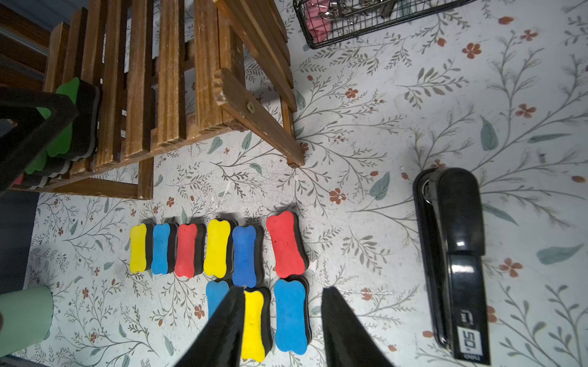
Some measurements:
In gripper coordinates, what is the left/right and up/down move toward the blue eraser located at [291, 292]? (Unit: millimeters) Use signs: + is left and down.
(-6, +131)
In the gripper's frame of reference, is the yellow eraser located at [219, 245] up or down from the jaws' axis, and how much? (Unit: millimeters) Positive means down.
+117
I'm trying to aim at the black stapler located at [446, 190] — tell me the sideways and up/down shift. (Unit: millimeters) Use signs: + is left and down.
(-130, -6)
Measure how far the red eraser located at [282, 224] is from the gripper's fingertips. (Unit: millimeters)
162
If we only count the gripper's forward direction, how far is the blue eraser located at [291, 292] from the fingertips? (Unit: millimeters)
99
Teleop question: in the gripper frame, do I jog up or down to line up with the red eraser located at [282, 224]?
down
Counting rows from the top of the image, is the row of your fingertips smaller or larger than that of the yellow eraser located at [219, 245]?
larger
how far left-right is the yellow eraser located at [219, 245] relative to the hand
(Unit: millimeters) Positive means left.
+92
